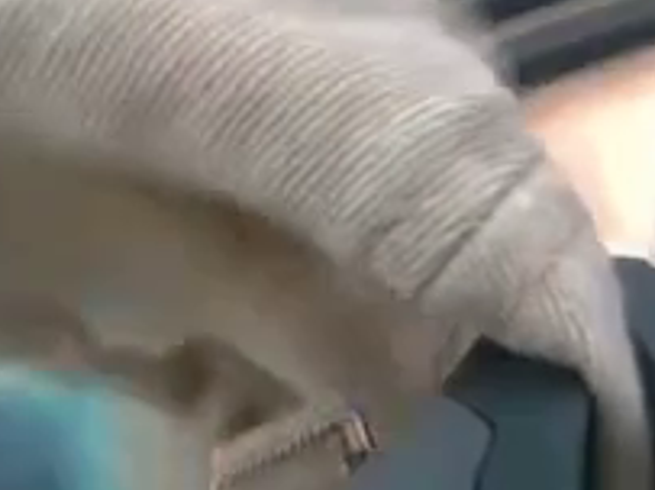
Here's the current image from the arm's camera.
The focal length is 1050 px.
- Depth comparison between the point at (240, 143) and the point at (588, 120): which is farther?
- the point at (588, 120)
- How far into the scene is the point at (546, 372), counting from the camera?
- about 7.9 cm
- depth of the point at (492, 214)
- about 8.7 cm
